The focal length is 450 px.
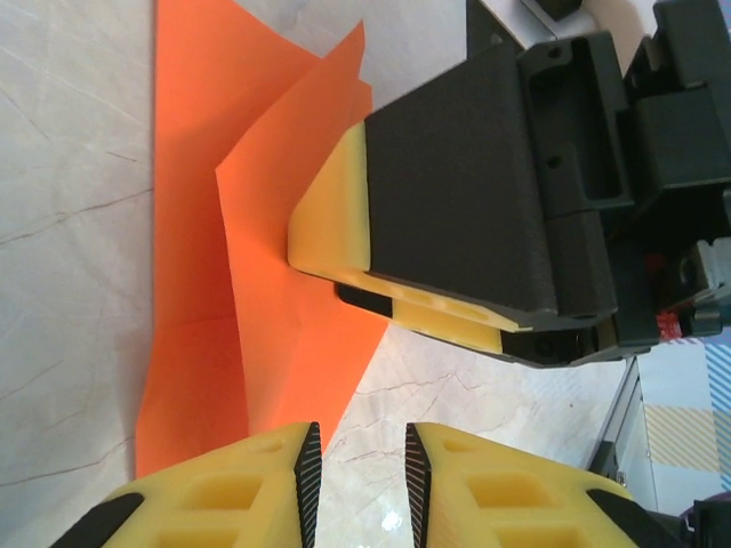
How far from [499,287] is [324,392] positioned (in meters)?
0.09

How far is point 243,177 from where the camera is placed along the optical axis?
123 mm

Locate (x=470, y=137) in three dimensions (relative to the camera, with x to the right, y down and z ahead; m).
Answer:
(0.023, -0.029, 0.093)

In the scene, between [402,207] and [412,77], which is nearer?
[402,207]

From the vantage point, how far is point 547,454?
12.28 inches

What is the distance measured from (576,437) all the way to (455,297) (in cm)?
34.8

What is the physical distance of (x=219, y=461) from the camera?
7.2 cm

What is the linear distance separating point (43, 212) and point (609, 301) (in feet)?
0.38

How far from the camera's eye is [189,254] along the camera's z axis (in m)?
0.12

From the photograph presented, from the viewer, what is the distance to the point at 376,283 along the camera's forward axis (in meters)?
0.10

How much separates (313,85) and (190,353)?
3.71 inches

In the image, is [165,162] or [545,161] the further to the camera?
[165,162]

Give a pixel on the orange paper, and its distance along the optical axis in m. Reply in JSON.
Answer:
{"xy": [193, 285], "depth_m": 0.119}

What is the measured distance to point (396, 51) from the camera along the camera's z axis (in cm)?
20.5

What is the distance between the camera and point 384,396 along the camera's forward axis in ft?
0.58

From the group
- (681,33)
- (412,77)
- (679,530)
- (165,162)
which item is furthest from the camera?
(679,530)

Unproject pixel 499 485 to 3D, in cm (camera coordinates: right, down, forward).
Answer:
(2.2, 3.3, 7.0)

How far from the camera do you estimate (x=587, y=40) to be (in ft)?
0.32
